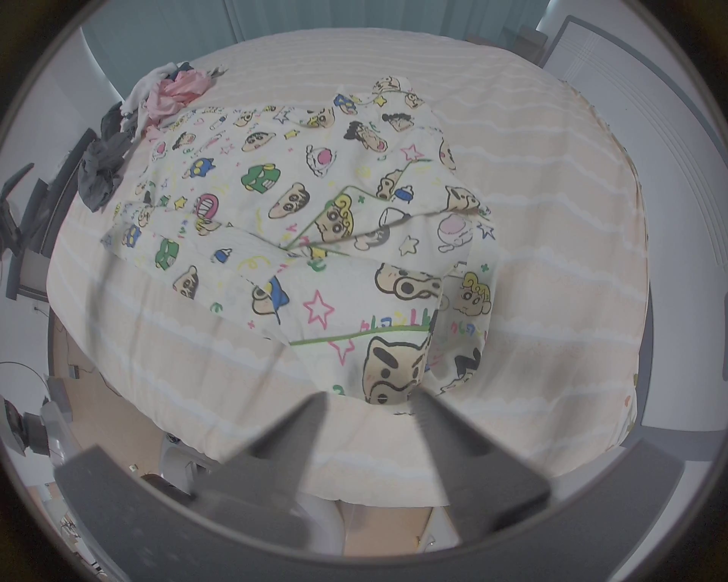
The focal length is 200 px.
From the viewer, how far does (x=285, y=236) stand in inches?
7.14

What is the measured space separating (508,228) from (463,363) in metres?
0.15

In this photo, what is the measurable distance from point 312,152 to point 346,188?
0.10 metres

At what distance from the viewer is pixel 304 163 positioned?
0.689 feet

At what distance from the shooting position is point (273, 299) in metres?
0.14

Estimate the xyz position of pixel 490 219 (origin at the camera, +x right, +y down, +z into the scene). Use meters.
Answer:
(0.138, -0.077, 0.183)

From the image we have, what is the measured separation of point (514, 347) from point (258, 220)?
11.35 inches

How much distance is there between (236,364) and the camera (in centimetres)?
16.1

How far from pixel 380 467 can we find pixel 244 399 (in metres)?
0.15

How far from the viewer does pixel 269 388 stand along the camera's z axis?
6.23 inches

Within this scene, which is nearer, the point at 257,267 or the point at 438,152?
the point at 257,267

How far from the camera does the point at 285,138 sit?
0.22 meters

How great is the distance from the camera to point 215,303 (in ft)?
0.55

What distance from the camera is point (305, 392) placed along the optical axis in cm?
15.9

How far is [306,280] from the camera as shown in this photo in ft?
0.45

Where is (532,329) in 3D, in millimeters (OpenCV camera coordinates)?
(164, 37, 152)

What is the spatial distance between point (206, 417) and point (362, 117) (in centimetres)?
41.0

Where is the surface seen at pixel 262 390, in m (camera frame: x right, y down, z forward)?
(-0.094, 0.091, 0.158)

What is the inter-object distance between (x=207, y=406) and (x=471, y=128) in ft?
1.63

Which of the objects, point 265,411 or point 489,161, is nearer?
point 265,411
